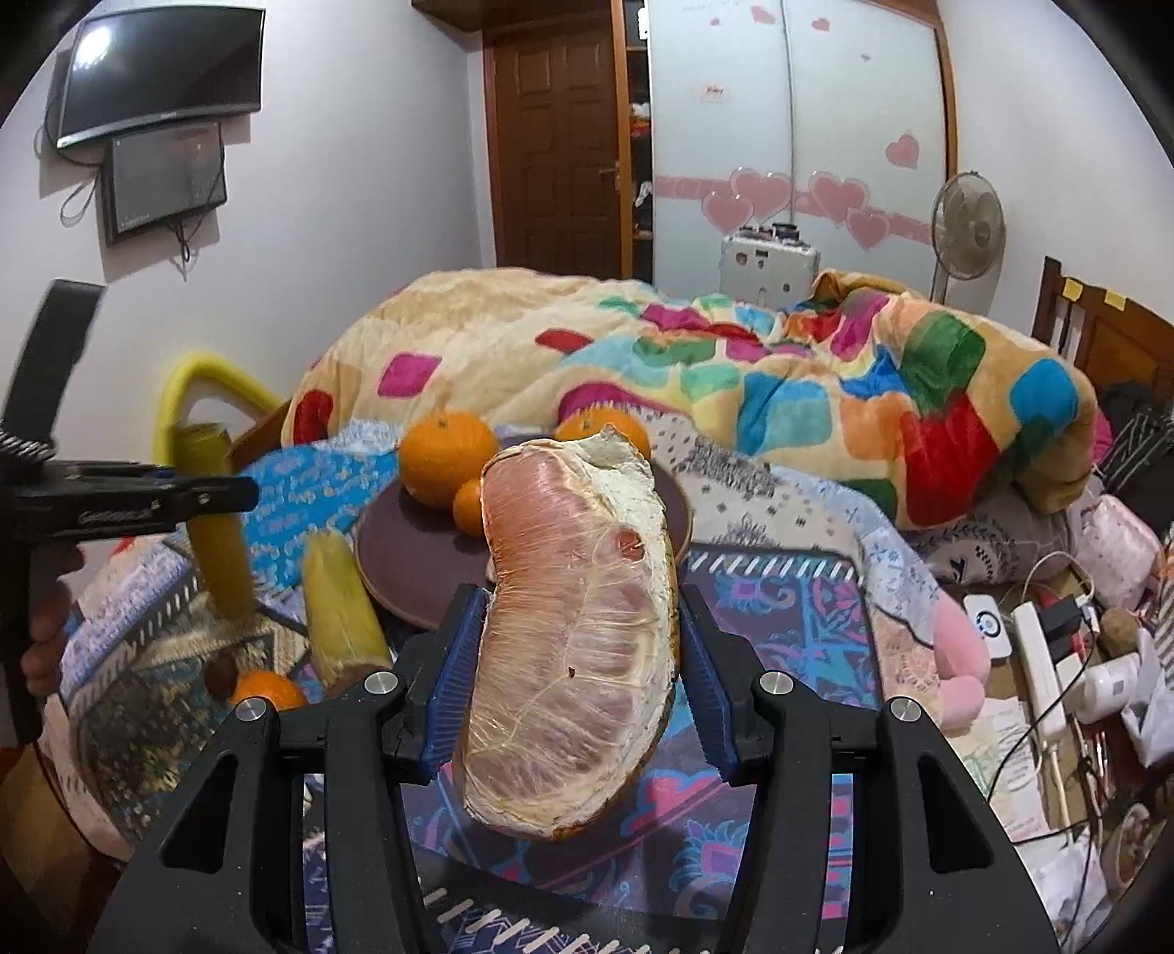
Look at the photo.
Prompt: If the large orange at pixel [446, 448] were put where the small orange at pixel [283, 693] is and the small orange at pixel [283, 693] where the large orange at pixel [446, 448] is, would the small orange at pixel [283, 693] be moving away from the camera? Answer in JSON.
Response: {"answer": "yes"}

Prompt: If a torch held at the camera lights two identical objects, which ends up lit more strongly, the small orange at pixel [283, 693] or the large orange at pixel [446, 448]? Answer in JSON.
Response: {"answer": "the small orange"}

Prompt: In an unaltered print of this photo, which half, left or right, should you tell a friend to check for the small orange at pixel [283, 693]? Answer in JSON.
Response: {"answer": "left"}

